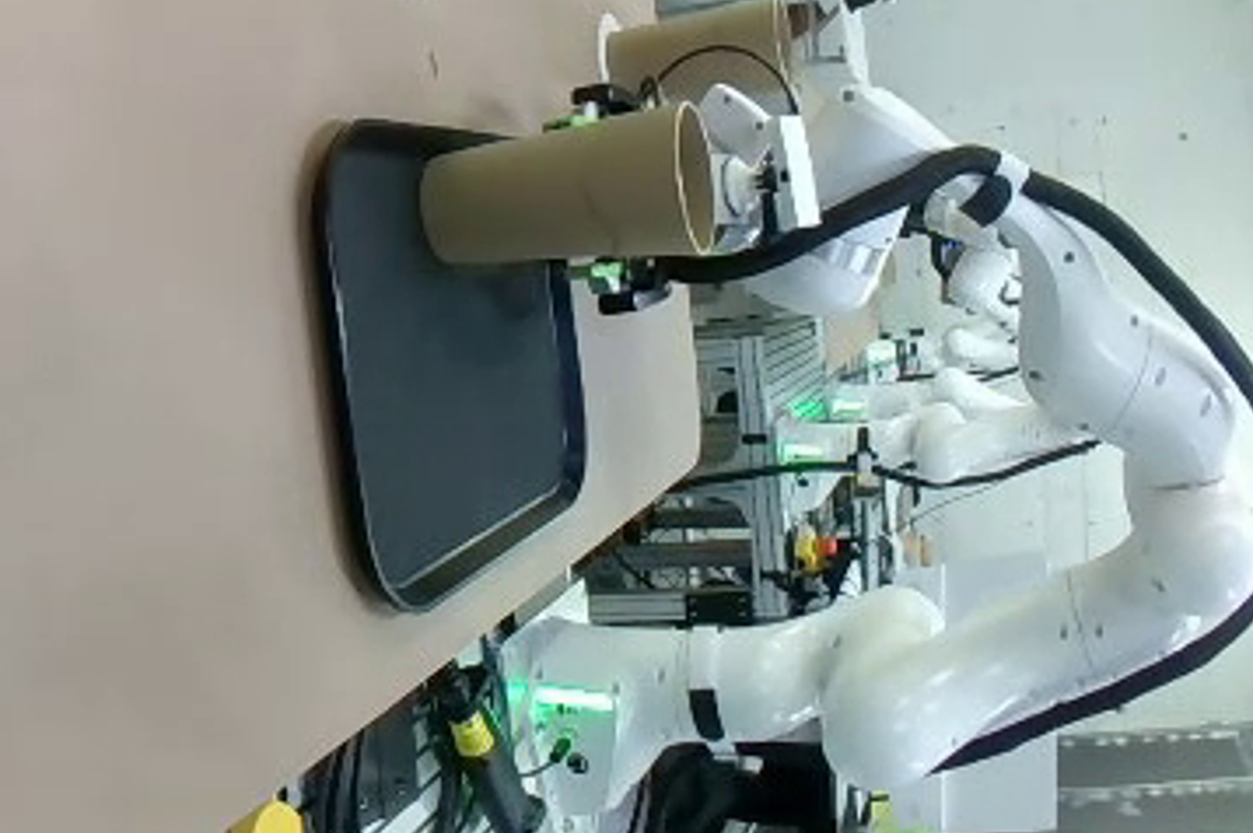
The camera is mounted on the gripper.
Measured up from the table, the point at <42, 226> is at 0 mm.
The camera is 324 mm above the table.
